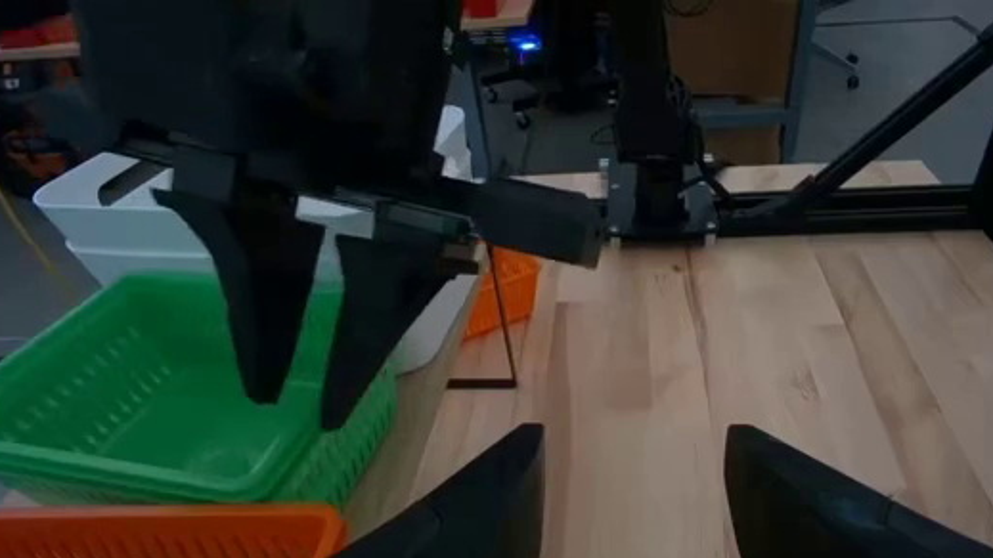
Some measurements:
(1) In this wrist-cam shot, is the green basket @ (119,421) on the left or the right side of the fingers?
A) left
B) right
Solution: A)
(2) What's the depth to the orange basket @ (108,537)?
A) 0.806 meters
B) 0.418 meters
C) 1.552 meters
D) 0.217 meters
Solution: D)
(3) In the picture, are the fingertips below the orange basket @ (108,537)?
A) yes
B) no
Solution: B)
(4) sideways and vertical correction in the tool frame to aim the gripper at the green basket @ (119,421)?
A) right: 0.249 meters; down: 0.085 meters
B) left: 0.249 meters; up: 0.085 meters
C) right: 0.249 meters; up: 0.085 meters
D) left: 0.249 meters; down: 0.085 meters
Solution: D)
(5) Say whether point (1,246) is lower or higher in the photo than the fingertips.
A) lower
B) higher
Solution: B)
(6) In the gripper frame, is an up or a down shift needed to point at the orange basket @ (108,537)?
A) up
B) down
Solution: B)
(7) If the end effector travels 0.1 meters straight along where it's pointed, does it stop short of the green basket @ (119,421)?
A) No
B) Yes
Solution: B)
